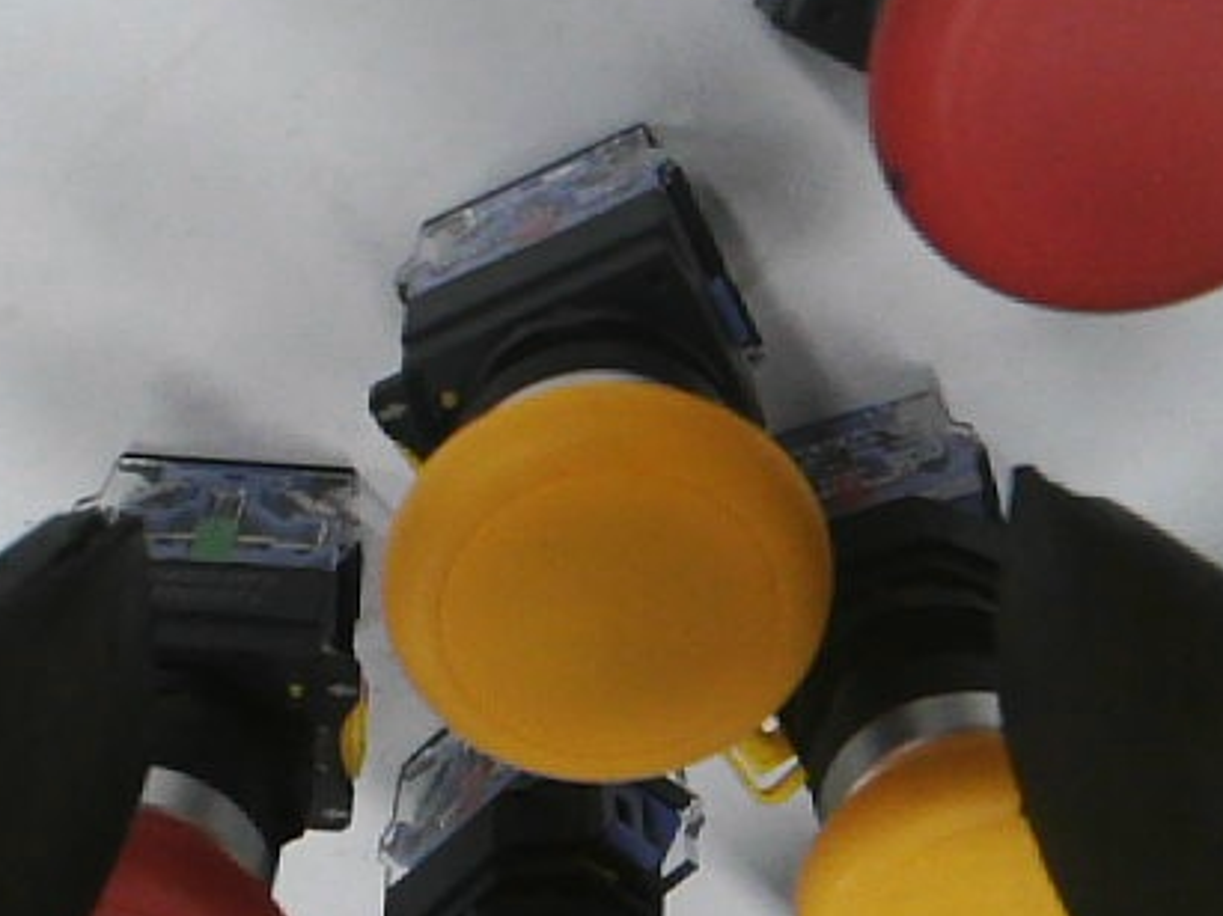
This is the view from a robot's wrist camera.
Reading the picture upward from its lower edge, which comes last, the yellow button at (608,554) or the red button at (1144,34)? The red button
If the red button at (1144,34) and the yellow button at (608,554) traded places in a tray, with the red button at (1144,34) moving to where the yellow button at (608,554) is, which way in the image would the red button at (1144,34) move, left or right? Left
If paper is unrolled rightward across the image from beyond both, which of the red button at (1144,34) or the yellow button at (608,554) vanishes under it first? The yellow button
